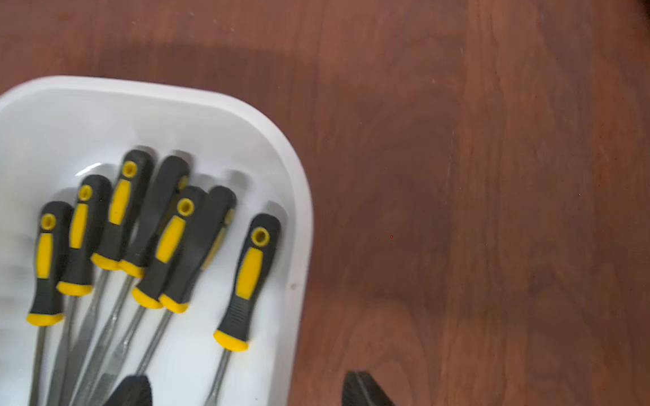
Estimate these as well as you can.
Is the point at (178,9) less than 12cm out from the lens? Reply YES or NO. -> NO
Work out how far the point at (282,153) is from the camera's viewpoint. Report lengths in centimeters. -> That's 14.3cm.
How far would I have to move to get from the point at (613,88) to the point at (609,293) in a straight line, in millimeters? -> About 93mm.
